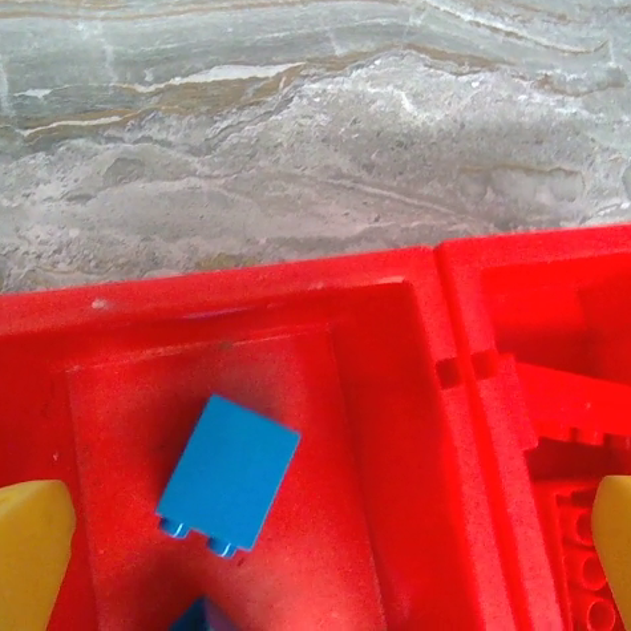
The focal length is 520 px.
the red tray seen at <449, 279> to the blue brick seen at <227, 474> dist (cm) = 8.8
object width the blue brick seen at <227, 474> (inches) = 1.2
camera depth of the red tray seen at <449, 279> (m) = 0.138
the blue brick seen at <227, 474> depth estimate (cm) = 15.8
